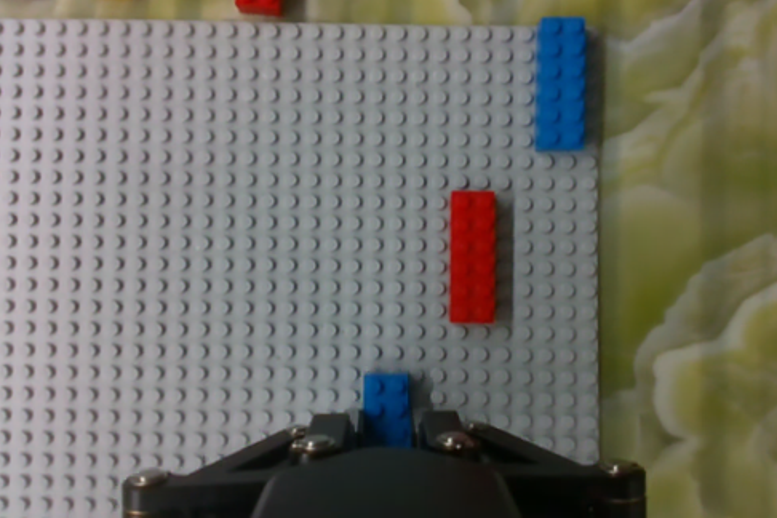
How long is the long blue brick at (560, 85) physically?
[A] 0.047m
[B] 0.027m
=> A
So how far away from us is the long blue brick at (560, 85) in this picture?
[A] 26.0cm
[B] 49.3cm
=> A
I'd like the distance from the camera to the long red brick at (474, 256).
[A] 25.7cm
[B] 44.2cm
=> A
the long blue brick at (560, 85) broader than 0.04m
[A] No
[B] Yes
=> A
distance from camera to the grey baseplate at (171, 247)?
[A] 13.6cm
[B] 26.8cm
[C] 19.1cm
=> B
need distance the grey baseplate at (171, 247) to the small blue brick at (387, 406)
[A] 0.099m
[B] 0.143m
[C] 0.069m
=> A
